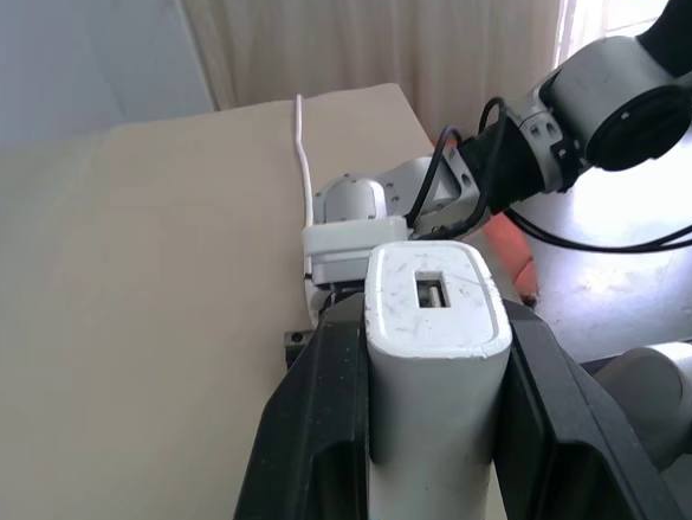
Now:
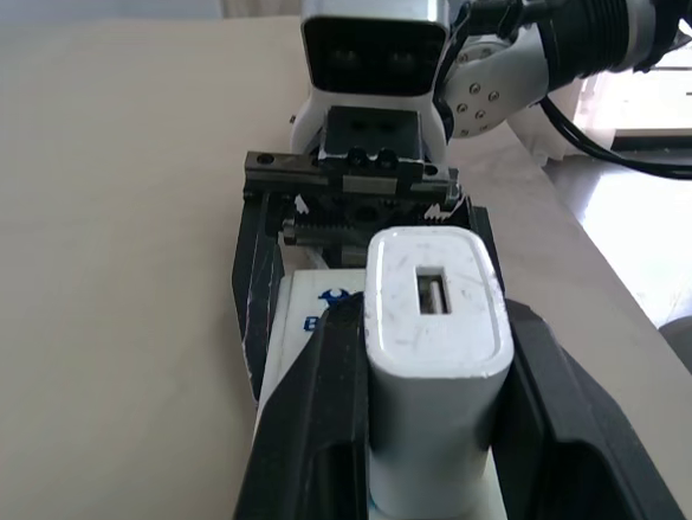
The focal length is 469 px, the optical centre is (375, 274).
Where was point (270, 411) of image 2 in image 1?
on the gripper
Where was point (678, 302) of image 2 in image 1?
[673, 276]
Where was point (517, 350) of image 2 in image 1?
on the gripper
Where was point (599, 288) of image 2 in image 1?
hidden
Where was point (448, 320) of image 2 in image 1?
on the gripper
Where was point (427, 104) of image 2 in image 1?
hidden
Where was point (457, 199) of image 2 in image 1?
hidden
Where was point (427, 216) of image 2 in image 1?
hidden
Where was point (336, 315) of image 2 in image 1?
on the gripper
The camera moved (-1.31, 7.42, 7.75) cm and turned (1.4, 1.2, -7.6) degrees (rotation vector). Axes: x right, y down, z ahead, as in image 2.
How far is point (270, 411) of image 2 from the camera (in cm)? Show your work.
Match in image 1: it moves with the camera, so can't triangulate
Estimated depth ~ 6.6 cm
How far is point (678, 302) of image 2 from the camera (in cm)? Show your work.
Match in image 1: (673, 276)
Lens distortion: small
With the camera's turn undone = (673, 276) rotated by (-1.4, -1.2, 7.6) degrees = (656, 326)
Disparity in y = 326 - 302 = 24 px
Pixels from centre = 326 - 274 = 52 px
Depth = (focal length * move down - pixels from centre * move ahead) / disparity = (469 * 7.42 - 52 * 7.75) / 24 = (3479.98 - 403) / 24 = 3076.98 / 24 = 128.2 cm
